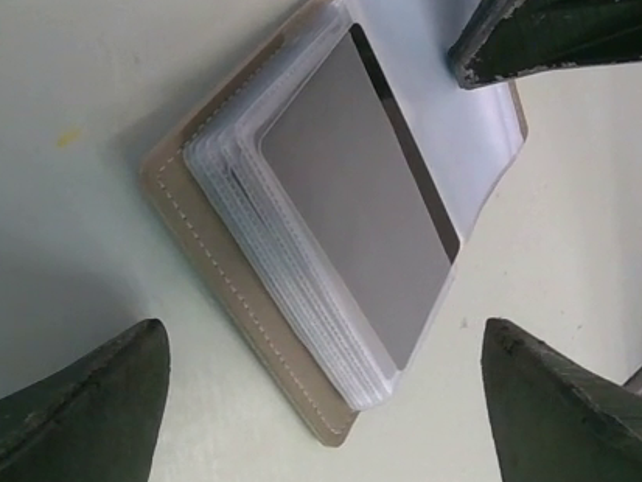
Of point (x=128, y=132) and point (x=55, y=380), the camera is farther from point (x=128, y=132).
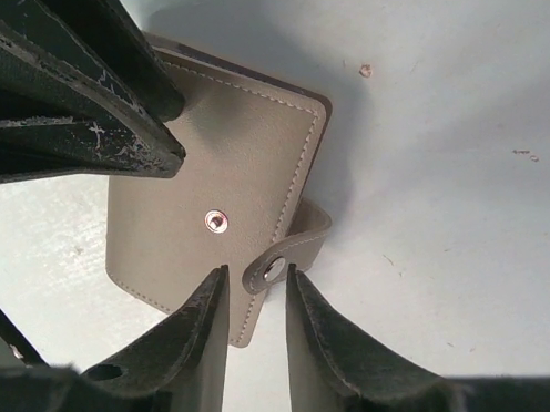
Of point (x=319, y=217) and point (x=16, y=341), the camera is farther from point (x=16, y=341).
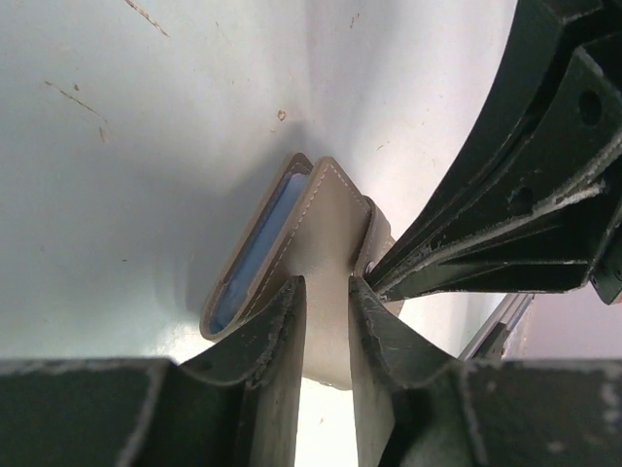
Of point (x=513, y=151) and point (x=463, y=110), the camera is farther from point (x=463, y=110).
